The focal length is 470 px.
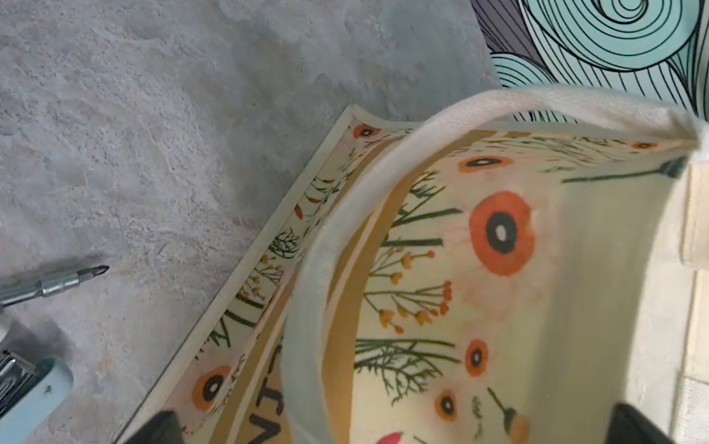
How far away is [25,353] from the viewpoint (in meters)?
0.278

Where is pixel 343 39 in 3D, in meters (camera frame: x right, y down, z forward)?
(-0.009, -0.162, 0.435)

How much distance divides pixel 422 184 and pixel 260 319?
0.167m

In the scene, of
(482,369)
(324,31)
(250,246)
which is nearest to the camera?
(482,369)

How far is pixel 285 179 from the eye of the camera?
0.390 metres

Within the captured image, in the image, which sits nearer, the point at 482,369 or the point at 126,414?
the point at 482,369

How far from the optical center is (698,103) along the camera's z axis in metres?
0.550

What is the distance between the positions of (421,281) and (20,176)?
22.6 cm

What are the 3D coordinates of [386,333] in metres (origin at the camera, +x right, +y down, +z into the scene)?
(0.014, 0.041, 0.200)

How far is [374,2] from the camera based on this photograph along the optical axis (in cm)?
46.3

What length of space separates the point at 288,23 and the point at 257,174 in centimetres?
12.5

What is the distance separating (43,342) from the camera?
0.930 ft

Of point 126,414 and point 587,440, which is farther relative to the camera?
point 126,414

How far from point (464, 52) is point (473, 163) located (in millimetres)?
424

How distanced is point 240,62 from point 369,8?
0.166 metres

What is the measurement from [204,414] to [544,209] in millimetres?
247

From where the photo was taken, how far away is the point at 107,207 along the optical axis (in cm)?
30.3

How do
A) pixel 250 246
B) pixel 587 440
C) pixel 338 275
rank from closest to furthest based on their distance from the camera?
pixel 587 440, pixel 338 275, pixel 250 246

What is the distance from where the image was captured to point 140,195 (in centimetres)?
31.5

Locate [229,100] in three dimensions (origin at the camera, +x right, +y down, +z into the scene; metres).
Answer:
(-0.092, -0.086, 0.355)

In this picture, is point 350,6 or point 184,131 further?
point 350,6

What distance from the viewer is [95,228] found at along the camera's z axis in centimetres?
29.9

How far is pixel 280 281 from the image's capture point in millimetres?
354
